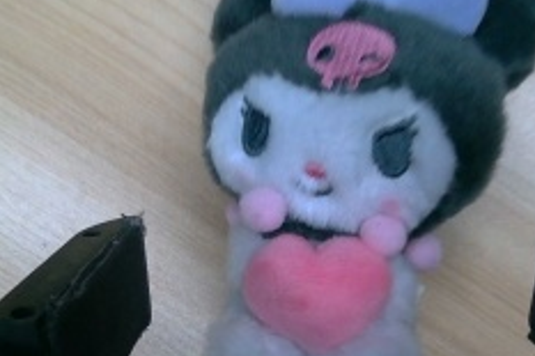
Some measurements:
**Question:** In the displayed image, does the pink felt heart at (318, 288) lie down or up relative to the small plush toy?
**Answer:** down

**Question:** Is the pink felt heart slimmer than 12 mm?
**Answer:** No

